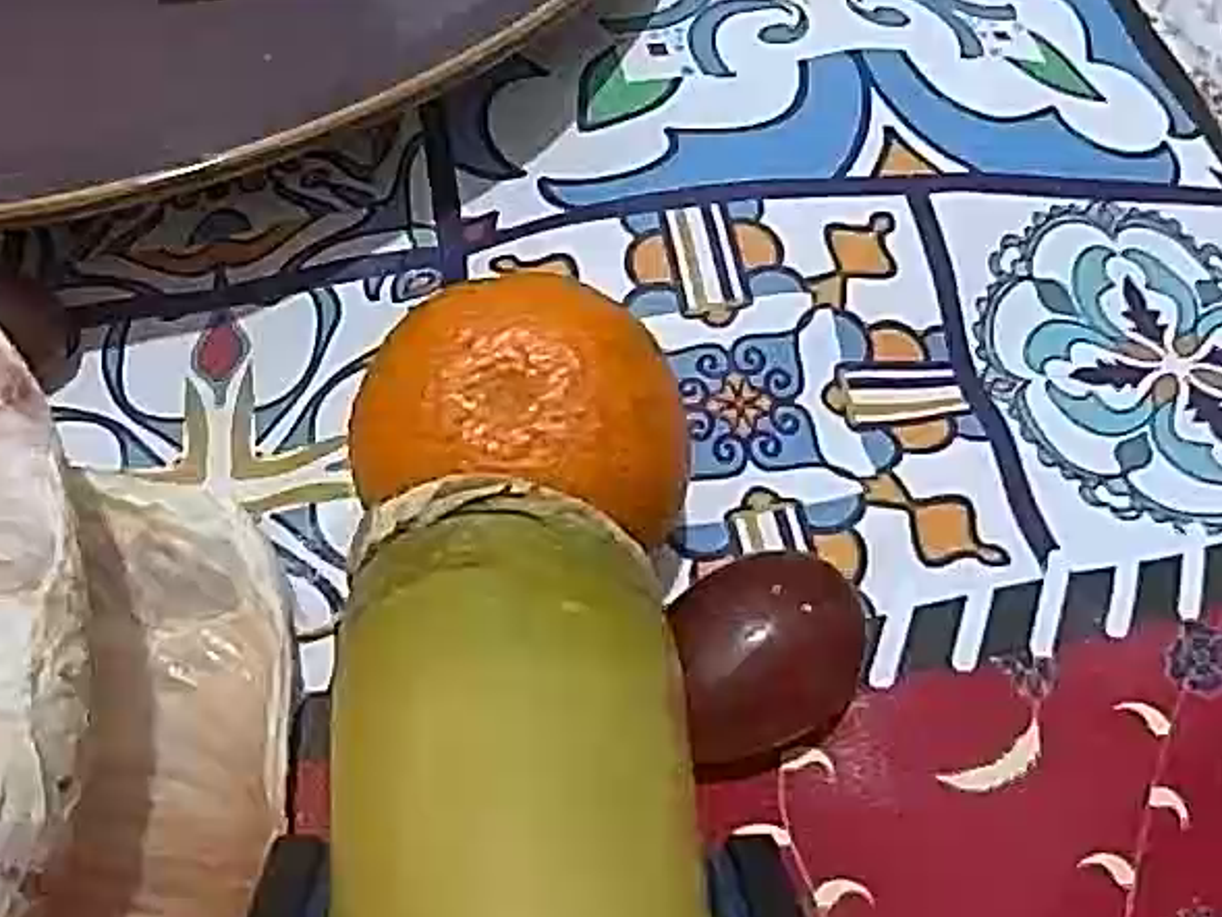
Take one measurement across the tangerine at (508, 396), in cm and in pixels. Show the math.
True size ≈ 3.4 cm
Endpoints: (363, 376), (686, 421)
Apparent size = √((686 − 363)² + (421 − 376)²) = 326 px
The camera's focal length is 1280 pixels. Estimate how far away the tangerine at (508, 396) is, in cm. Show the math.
Depth = focal length × true size ÷ apparent size = 1280 × 3.4 ÷ 326 = 13.3 cm
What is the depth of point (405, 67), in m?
0.165
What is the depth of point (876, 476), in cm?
15.4
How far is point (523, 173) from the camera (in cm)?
18.0
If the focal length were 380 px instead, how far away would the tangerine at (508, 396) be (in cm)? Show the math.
Depth = focal length × true size ÷ apparent size = 380 × 3.4 ÷ 326 = 4.0 cm
